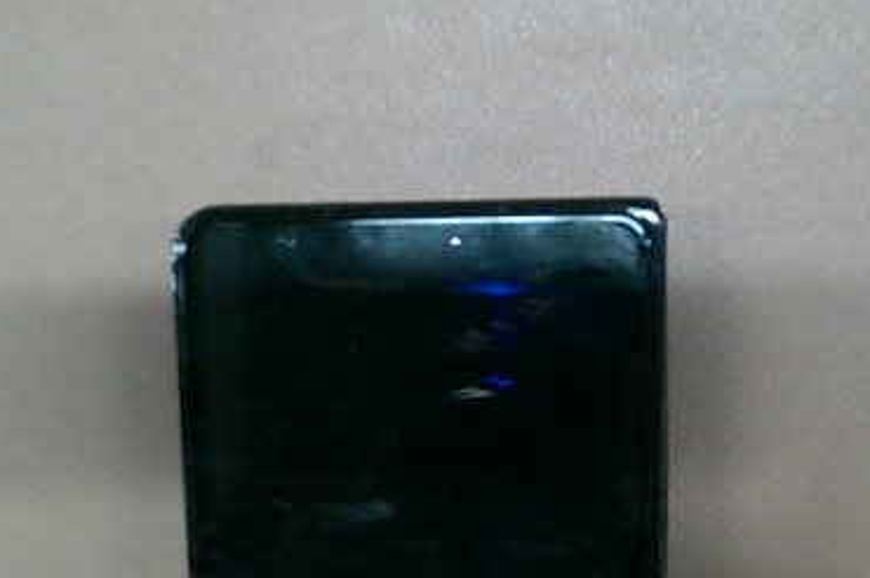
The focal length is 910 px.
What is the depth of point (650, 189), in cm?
13.7
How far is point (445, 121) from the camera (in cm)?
13.6
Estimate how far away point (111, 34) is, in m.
0.135
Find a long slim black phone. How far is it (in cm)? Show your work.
Pixel: (424, 384)
Edge pixels: (189, 538), (661, 538)
Apparent span = 661 - 189 = 472 px
Actual span ≈ 6.6 cm
Distance = focal length · actual span / apparent span = 910 · 6.6 / 472 = 12.7 cm
